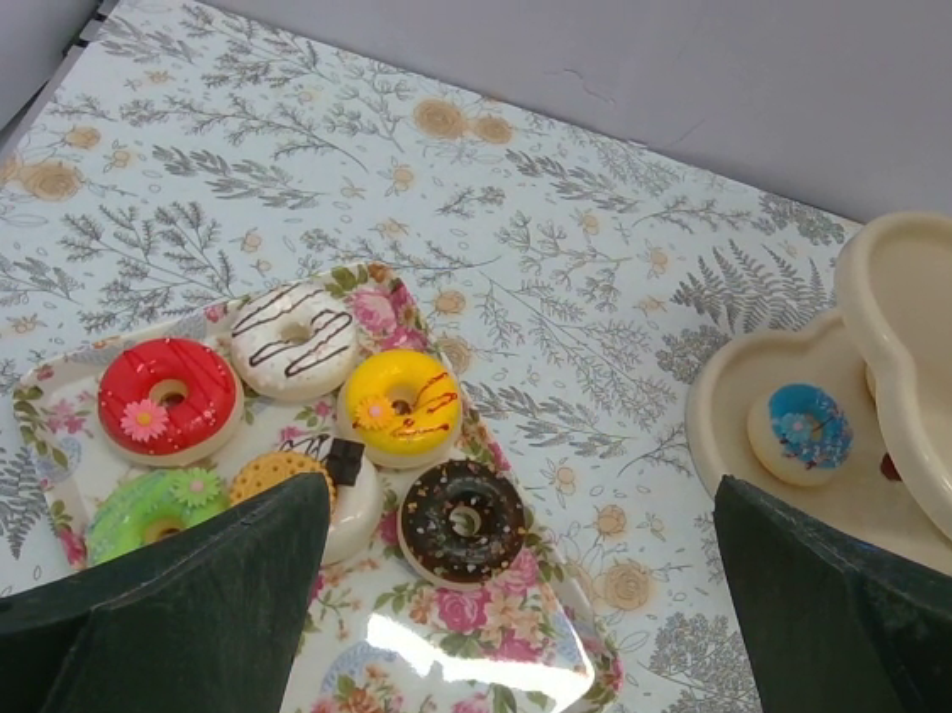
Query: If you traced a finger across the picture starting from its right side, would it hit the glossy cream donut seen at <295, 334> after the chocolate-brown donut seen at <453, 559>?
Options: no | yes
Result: yes
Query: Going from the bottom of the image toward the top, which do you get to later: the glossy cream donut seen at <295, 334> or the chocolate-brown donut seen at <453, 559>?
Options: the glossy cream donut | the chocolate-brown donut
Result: the glossy cream donut
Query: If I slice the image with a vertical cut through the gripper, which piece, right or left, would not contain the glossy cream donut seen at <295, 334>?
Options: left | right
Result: right
